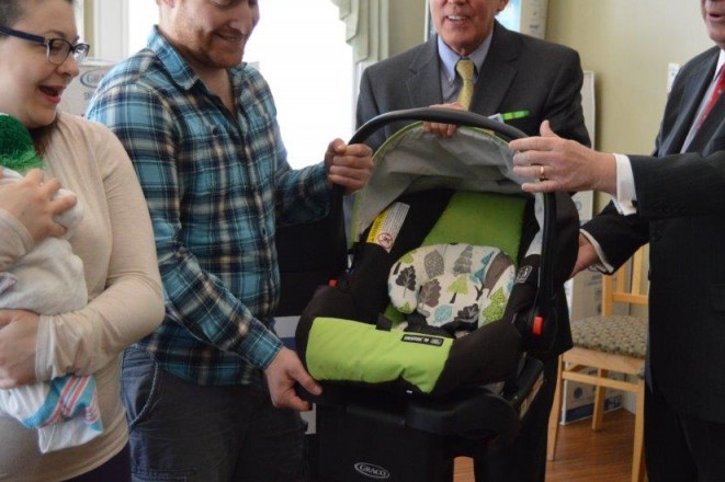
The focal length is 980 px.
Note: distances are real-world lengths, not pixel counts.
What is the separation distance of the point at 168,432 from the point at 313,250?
665 mm

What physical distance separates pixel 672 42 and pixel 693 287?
2390mm

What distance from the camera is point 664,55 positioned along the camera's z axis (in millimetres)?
4263

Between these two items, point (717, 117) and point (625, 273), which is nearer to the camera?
point (717, 117)

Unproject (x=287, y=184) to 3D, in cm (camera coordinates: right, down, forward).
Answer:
(-15, -12, 203)

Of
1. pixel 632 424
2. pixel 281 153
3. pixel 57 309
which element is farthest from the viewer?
pixel 632 424

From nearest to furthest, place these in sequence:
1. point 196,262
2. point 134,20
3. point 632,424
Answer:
point 196,262 < point 632,424 < point 134,20

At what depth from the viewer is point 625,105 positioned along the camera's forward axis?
4.60m

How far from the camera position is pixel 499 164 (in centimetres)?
195

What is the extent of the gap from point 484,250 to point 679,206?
0.40 m

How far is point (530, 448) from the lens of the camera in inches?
88.7

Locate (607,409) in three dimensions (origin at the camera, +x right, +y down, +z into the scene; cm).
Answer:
(114, 78, 459)

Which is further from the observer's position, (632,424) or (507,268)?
(632,424)

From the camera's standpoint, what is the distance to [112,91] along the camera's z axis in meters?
1.68

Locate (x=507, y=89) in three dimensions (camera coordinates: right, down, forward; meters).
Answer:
(0.34, -0.35, 2.28)

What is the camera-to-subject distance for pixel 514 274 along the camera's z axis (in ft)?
6.45

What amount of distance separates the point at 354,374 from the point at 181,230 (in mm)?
421

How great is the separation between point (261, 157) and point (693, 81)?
1.07m

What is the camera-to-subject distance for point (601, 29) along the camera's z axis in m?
4.79

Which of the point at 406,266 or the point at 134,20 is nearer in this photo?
the point at 406,266

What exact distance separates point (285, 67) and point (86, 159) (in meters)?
4.49

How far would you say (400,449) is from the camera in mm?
1587

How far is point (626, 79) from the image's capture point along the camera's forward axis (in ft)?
15.0
